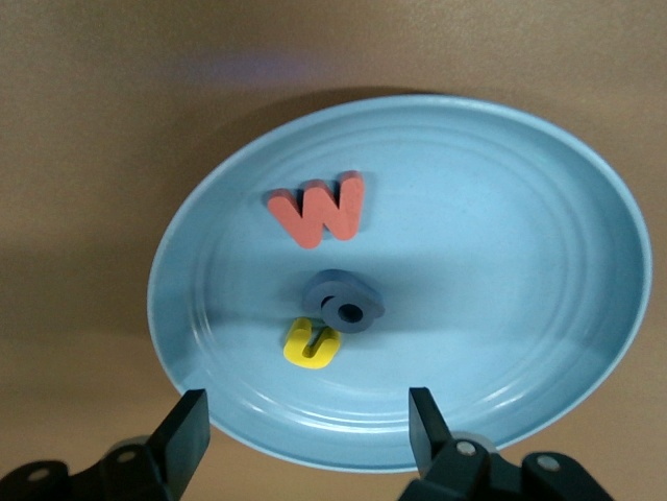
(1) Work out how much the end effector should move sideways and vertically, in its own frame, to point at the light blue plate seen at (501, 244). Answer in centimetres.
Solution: right 7.9 and up 6.2
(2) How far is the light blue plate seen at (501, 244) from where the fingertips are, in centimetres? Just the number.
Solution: 10.1
